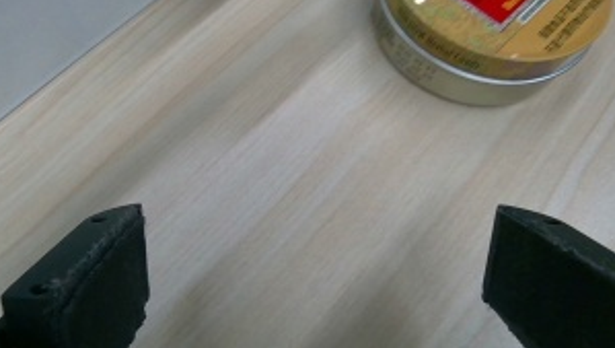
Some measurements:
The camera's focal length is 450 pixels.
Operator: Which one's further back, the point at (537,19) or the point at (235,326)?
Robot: the point at (537,19)
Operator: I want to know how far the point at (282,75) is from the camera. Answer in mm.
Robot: 152 millimetres
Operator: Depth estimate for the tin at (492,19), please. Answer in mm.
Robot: 138 millimetres
